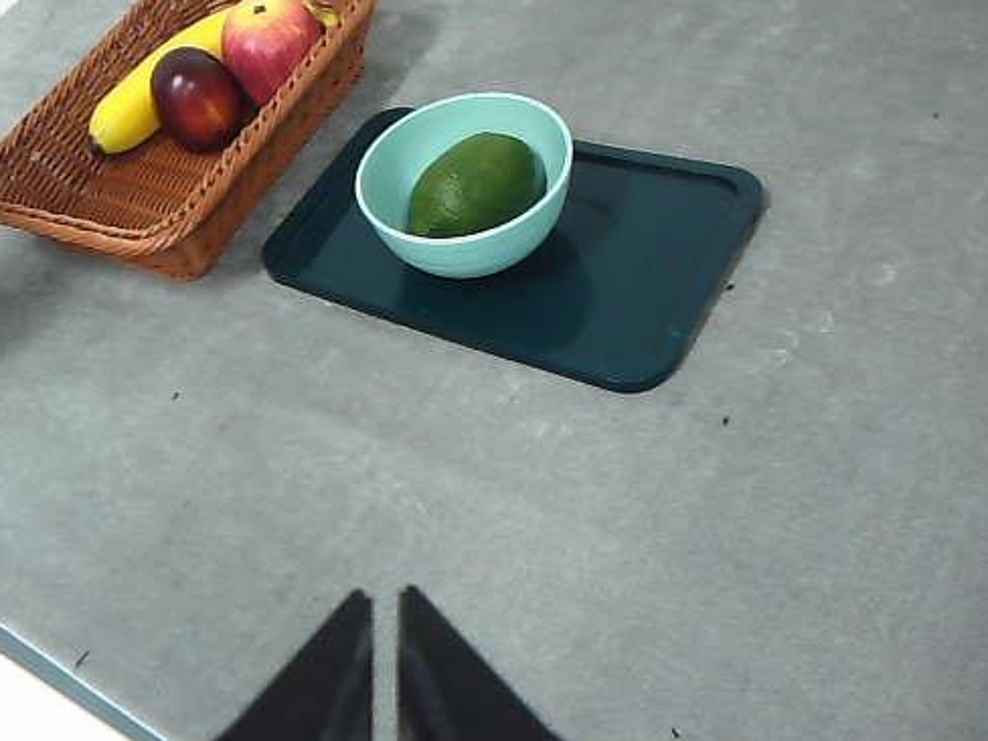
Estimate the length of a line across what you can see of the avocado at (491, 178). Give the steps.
True size ≈ 7.2 cm
Edges: (410, 205), (537, 163)
Size in pixels = √((537 - 410)² + (205 - 163)²) = 134 px
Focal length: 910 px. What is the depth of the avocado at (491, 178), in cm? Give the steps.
Depth = focal length · true size / size in pixels = 910 · 7.2 / 134 = 48.9 cm
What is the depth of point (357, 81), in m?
0.668
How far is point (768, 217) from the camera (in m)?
0.501
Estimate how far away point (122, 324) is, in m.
0.574
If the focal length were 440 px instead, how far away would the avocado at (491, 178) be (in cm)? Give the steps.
Depth = focal length · true size / size in pixels = 440 · 7.2 / 134 = 23.6 cm
